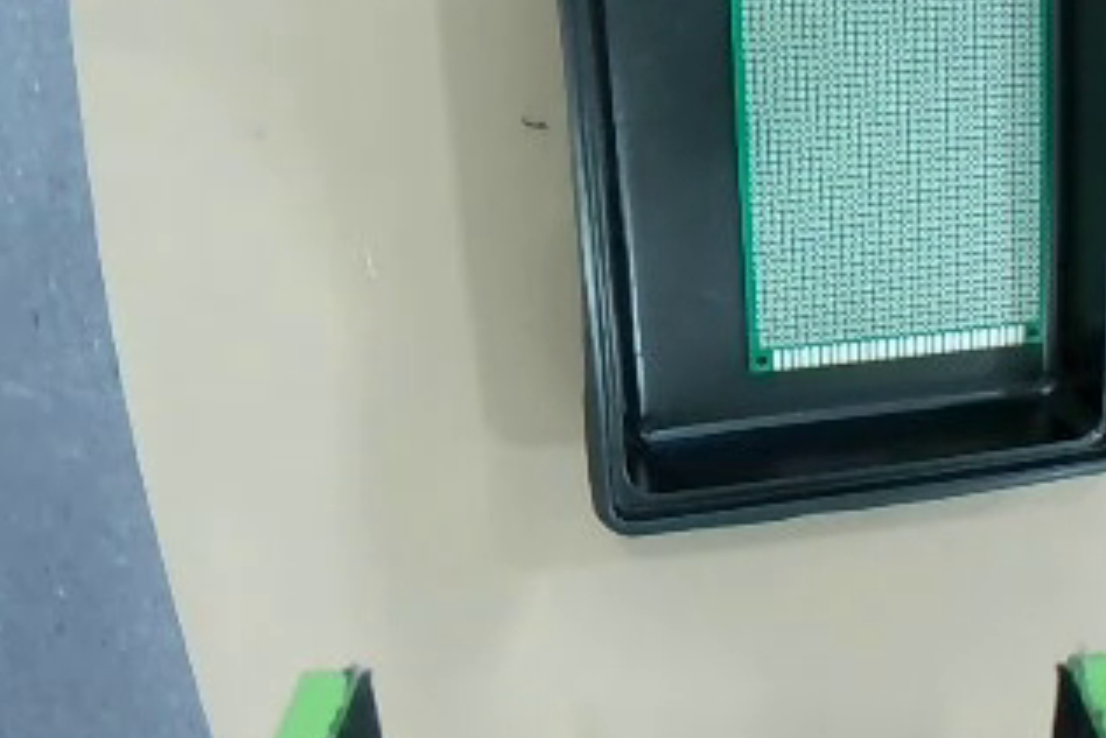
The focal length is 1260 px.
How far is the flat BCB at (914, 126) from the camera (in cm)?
32.4
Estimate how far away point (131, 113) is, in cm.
28.0
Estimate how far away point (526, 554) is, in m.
0.331
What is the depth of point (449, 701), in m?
0.343
